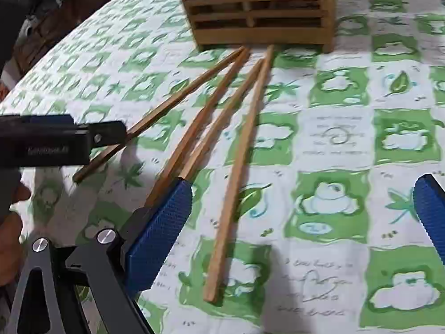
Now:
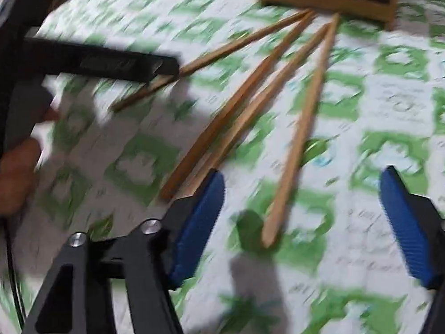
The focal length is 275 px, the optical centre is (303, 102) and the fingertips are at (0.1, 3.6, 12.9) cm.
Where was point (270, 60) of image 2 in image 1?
[206, 110]
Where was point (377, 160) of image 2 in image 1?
[312, 204]
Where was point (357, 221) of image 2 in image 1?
[294, 269]
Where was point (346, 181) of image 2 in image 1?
[282, 230]
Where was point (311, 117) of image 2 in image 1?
[243, 167]
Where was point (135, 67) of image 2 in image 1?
[70, 152]
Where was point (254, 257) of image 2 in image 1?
[202, 310]
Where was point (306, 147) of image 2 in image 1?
[240, 199]
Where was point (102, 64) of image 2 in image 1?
[44, 151]
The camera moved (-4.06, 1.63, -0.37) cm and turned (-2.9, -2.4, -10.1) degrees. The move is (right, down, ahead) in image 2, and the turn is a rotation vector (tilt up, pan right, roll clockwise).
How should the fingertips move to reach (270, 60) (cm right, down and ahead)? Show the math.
In image 1: (206, 110)
Lens distortion: too large to triangulate
Depth ≈ 20.9 cm
Right of the camera = (x - centre x) × depth / focal length = (270 - 303) × 20.9 / 275 = -2.5 cm
Down from the camera = (y - centre y) × depth / focal length = (60 - 102) × 20.9 / 275 = -3.2 cm
From the fingertips = (right, down, depth) - fingertips = (-2.5, -3.2, 20.9) - (0.1, 3.6, 12.9) = (-2.6, -6.8, 8.0) cm
Between the fingers? no
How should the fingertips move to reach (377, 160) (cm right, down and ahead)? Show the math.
In image 1: (312, 204)
Lens distortion: small
Corrected for the turn = (312, 204) rotated by (2.9, 2.4, 10.1) degrees = (307, 190)
Disparity in x = 307 - 377 = -70 px
Pixels from centre = 307 - 303 = 4 px
Depth = (focal length × move right - pixels from centre × move ahead) / disparity = (275 × (-4.06) - 4 × (-0.37)) / (-70) = (-1116.5 - (-1.48)) / (-70) = -1115.02 / (-70) = 15.9 cm
Right of the camera ≈ 4.5 cm
Down from the camera ≈ 3.5 cm
From the fingertips = (right, down, depth) - fingertips = (4.5, 3.5, 15.9) - (0.1, 3.6, 12.9) = (4.4, -0.1, 3.0) cm
Between the fingers? no
